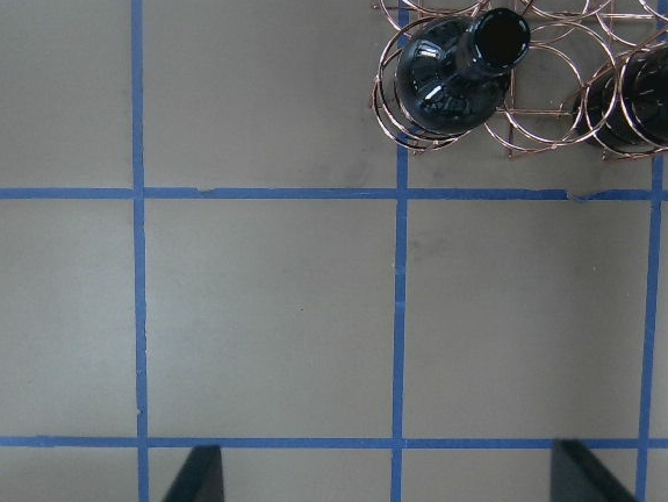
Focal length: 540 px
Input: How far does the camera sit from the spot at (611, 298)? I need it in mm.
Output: 502
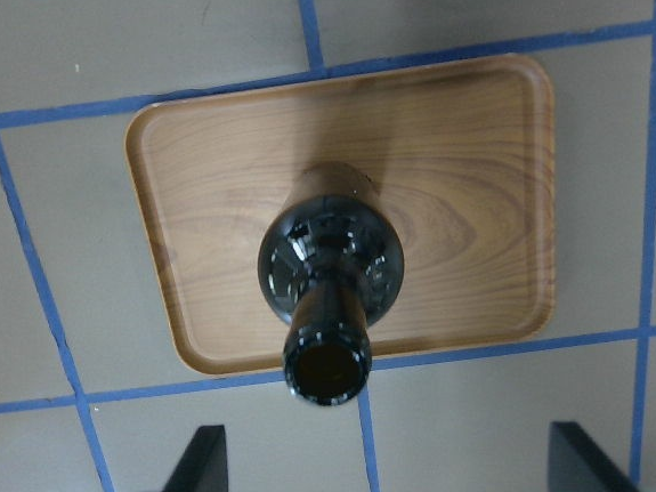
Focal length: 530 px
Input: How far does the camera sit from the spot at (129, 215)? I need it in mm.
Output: 433
